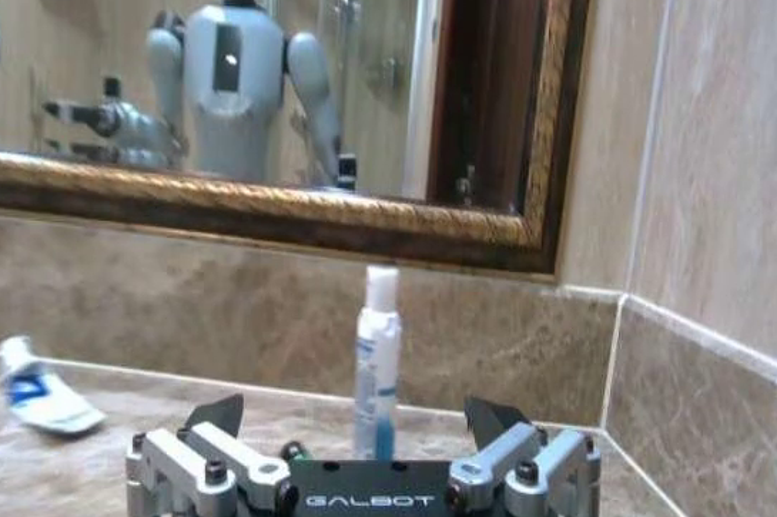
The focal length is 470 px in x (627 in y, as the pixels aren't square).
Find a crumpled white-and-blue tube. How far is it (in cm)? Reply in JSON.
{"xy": [49, 396], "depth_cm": 46.6}
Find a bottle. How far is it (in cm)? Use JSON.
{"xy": [372, 361], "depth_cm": 40.2}
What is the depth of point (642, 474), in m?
0.462
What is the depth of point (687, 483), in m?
0.406
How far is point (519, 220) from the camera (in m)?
0.508
